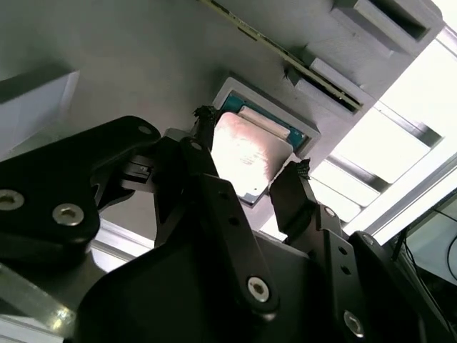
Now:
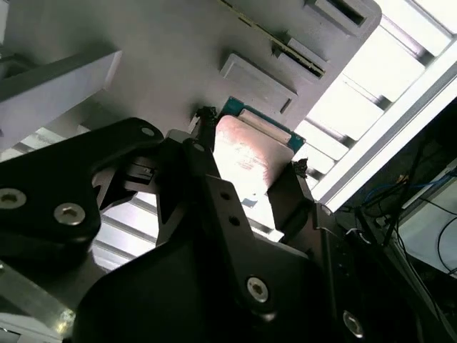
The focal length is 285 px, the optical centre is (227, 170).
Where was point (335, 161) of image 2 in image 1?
[362, 208]
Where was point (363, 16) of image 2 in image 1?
[424, 27]
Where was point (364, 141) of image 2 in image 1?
[401, 185]
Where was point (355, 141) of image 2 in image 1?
[388, 184]
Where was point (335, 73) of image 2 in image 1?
[370, 103]
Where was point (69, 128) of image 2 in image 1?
hidden
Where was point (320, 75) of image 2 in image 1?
[354, 109]
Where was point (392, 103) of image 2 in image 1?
[441, 138]
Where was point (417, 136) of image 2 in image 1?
hidden
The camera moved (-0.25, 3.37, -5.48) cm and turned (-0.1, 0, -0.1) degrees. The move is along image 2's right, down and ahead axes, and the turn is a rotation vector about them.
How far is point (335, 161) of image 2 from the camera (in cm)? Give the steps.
Same point in image 1: (362, 208)
Lens distortion: small
Without the rotation = (362, 208) rotated by (0.1, 0, 0.1) degrees = (362, 208)
Disparity in y = 208 - 161 = 47 px
Pixels from centre = 208 - 170 = 38 px
Depth = (focal length * move down - pixels from centre * move ahead) / disparity = (285 * 3.37 - 38 * (-5.48)) / 47 = (960.45 - (-208.24)) / 47 = 1168.69 / 47 = 24.9 cm
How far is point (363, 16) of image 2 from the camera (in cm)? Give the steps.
Same point in image 1: (424, 27)
Lens distortion: small
Without the rotation = (424, 27) rotated by (0.1, 0, 0.1) degrees = (424, 27)
Disparity in x = 424 - 363 = 61 px
Pixels from centre = 424 - 227 = 197 px
Depth = (focal length * move right - pixels from centre * move ahead) / disparity = (285 * (-0.25) - 197 * (-5.48)) / 61 = (-71.25 - (-1079.56)) / 61 = 1008.31 / 61 = 16.5 cm
